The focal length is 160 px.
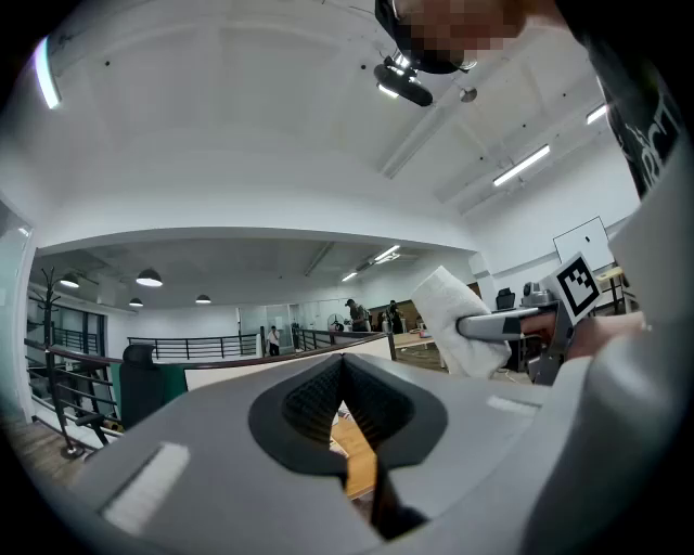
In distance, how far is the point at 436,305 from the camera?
8.38 inches

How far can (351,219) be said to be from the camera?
6.247 feet

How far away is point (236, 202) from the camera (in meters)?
1.332

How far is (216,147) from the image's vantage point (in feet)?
4.389

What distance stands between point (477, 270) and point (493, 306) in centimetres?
98.9

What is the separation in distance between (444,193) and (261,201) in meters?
3.739

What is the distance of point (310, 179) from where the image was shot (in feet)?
5.969

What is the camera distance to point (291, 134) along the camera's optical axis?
1.895 metres

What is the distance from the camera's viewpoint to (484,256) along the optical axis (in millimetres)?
3355

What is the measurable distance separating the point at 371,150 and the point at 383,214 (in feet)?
4.413

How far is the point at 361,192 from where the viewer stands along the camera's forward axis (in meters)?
2.152

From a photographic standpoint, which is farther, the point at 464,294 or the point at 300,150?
the point at 300,150

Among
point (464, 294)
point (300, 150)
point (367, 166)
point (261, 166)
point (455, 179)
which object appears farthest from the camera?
point (455, 179)

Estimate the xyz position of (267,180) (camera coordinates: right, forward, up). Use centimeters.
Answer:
(-86.8, 154.4, 104.3)

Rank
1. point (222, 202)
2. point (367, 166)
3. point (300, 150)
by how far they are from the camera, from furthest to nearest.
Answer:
point (367, 166), point (300, 150), point (222, 202)

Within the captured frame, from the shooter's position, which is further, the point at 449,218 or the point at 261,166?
the point at 449,218

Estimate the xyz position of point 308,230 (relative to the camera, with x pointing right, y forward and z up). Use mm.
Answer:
(-385, 1600, 458)

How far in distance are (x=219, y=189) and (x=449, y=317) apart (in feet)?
6.538

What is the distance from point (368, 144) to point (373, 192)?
0.986 metres

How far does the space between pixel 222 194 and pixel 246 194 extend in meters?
0.239

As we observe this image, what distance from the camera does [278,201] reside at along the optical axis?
1.533 m

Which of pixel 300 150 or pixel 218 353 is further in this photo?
pixel 218 353

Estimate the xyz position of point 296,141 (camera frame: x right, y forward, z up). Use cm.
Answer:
(-72.0, 191.5, 193.4)
